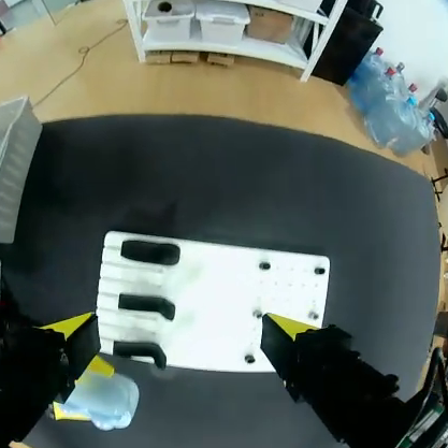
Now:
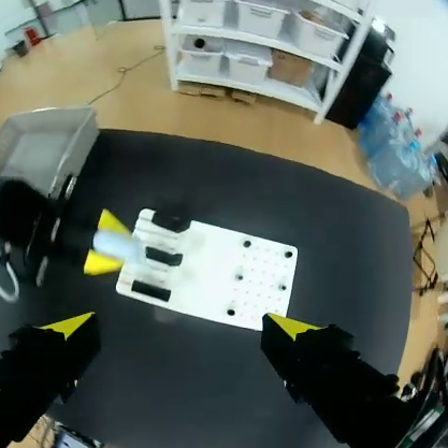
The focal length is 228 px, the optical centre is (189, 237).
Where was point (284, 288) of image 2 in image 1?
[315, 316]
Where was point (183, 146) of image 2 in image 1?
[154, 128]
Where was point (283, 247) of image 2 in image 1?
[311, 261]
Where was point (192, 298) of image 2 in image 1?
[196, 348]
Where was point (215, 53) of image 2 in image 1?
[184, 15]
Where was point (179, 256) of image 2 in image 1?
[171, 306]
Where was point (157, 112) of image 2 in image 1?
[126, 88]
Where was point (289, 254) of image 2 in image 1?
[320, 269]
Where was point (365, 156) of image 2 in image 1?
[360, 113]
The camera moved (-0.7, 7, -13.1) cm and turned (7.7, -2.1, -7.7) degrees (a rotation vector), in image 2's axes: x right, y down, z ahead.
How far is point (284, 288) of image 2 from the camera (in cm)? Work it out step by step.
Match in image 1: (315, 316)
Lens distortion: too large to triangulate
Depth ≈ 36.2 cm
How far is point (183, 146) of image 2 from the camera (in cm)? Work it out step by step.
Match in image 1: (154, 128)
Lens distortion: too large to triangulate
Depth ≈ 45.4 cm
